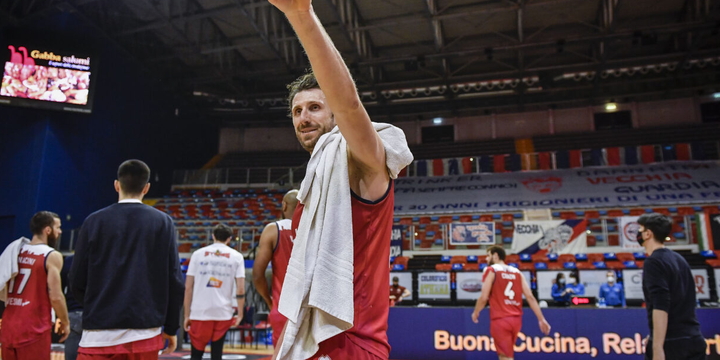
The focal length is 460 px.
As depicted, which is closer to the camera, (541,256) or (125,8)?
(541,256)

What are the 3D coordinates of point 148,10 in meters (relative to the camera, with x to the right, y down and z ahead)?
(-7.18, -5.77, 15.66)

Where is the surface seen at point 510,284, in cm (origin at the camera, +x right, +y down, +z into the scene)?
(189, 131, 575)

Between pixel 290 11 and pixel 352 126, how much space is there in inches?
11.7

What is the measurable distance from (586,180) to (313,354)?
18.8 m

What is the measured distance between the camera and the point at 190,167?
21.5 m

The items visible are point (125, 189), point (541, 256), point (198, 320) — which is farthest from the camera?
point (541, 256)

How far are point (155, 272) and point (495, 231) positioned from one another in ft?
37.9

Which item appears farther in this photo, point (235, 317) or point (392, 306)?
point (392, 306)

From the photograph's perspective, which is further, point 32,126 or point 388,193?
point 32,126

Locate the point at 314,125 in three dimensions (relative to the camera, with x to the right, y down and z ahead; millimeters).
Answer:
(-143, -170, 1435)

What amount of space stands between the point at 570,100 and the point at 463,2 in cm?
911

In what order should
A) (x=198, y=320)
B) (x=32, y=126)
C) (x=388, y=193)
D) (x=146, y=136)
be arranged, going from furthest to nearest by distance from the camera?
(x=146, y=136), (x=32, y=126), (x=198, y=320), (x=388, y=193)

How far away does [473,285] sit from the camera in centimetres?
1048

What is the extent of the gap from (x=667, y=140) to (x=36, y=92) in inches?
902

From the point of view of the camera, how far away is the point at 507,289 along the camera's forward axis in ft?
18.8

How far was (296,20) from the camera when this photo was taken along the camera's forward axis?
3.37 feet

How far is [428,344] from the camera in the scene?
7771 millimetres

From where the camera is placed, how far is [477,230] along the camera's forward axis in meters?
13.2

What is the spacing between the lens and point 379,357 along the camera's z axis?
1269mm

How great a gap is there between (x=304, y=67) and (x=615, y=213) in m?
11.8

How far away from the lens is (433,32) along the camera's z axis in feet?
49.0

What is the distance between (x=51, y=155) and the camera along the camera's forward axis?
14172mm
